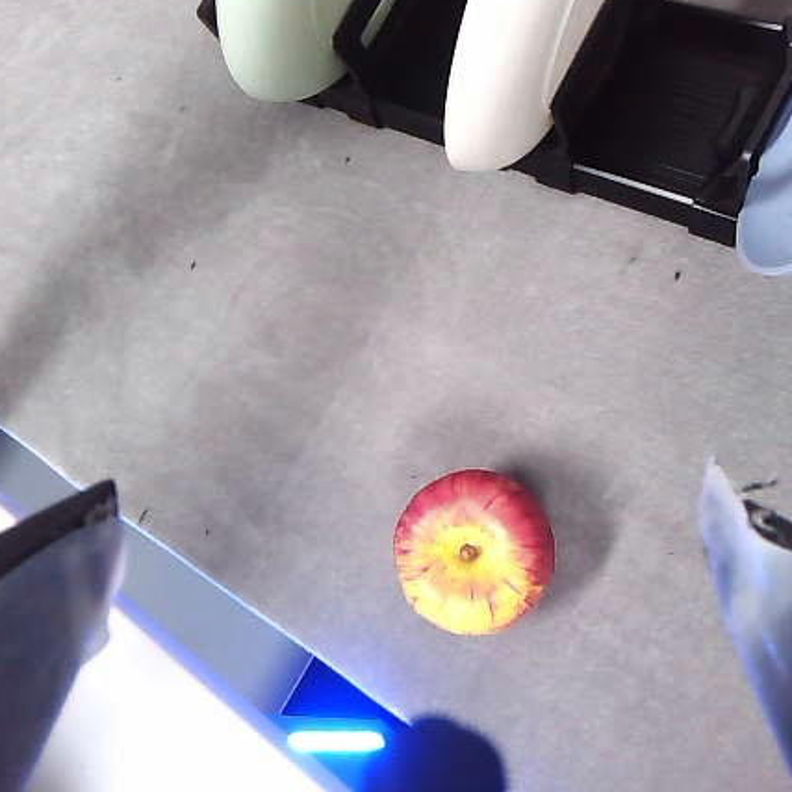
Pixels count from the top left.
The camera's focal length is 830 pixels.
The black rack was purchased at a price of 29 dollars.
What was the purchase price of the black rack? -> 29 dollars
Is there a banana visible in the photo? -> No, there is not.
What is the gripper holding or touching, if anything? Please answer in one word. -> Nothing
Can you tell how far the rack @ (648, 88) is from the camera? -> 45.6 centimetres
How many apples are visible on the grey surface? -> One apple
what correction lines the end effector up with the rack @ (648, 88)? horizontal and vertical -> 12.5 centimetres to the right, 3.7 centimetres up
